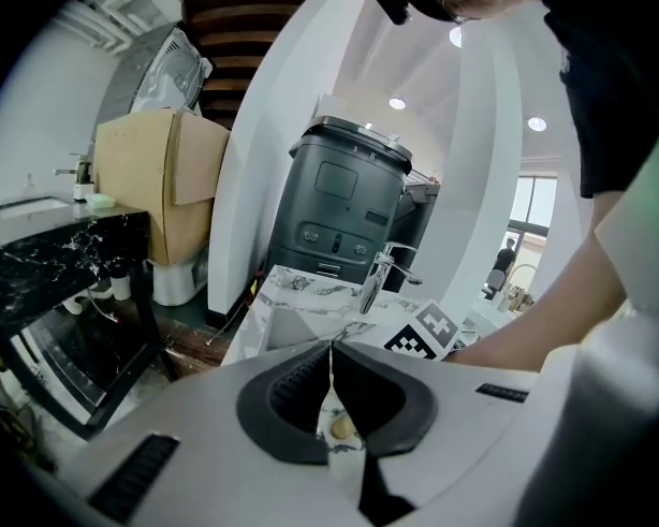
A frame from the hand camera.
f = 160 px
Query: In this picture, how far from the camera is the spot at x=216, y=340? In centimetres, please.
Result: I'd estimate 61.6 centimetres.
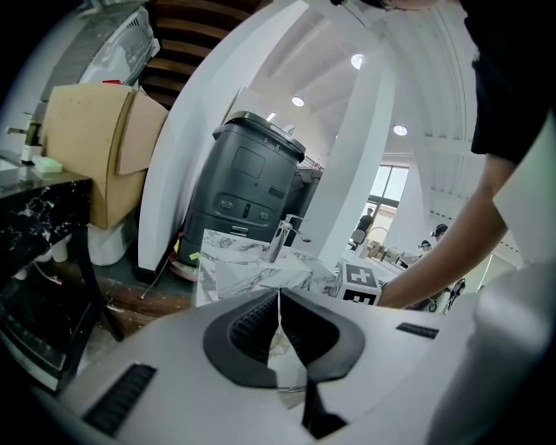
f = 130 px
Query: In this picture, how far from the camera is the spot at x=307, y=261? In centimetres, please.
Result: I'd estimate 54.5 centimetres.
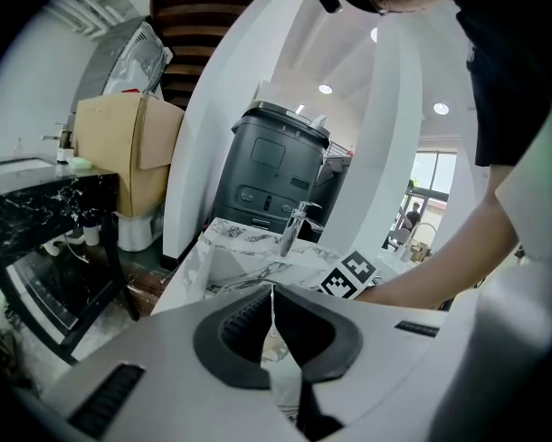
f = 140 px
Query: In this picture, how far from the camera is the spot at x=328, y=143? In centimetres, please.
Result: I'd estimate 69.0 centimetres.
